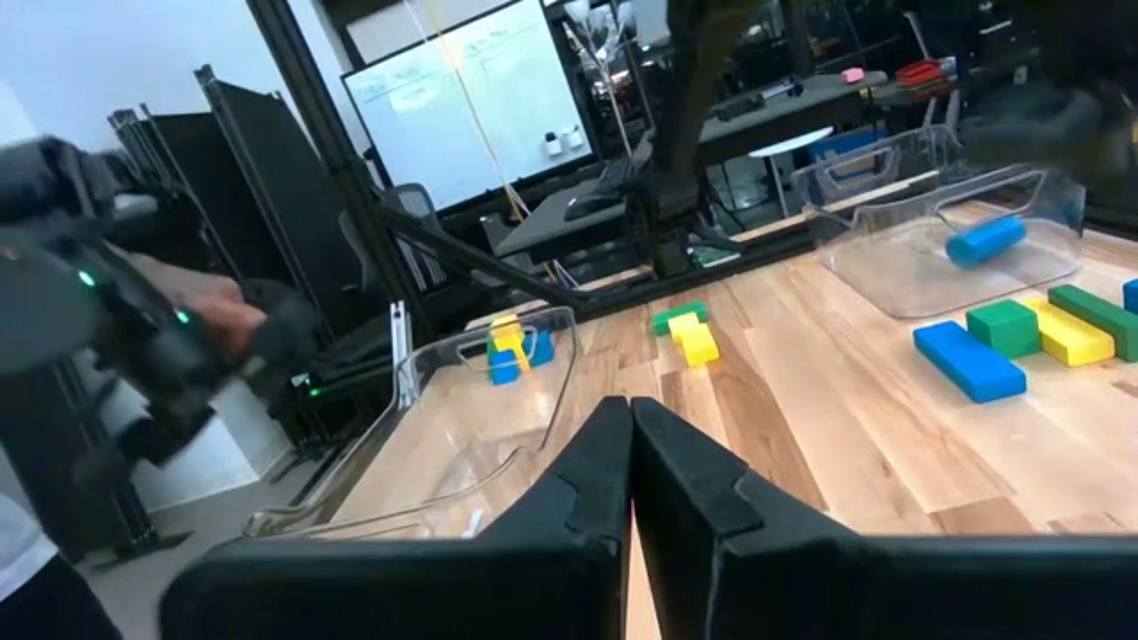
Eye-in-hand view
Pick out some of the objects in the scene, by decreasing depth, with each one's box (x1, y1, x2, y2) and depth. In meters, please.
- whiteboard: [345, 0, 592, 210]; 2.797 m
- red object: [896, 60, 942, 87]; 2.380 m
- blue block: [523, 331, 555, 368]; 0.708 m
- yellow block: [491, 315, 530, 372]; 0.698 m
- blue block: [487, 341, 521, 386]; 0.693 m
- yellow block: [669, 313, 701, 343]; 0.597 m
- yellow block: [681, 324, 720, 366]; 0.552 m
- clear plastic bin: [244, 308, 580, 540]; 0.544 m
- clear plastic bin: [791, 126, 1085, 318]; 0.459 m
- blue block: [946, 217, 1026, 268]; 0.447 m
- green block: [966, 300, 1042, 359]; 0.384 m
- yellow block: [1022, 299, 1115, 366]; 0.369 m
- blue block: [914, 322, 1026, 404]; 0.365 m

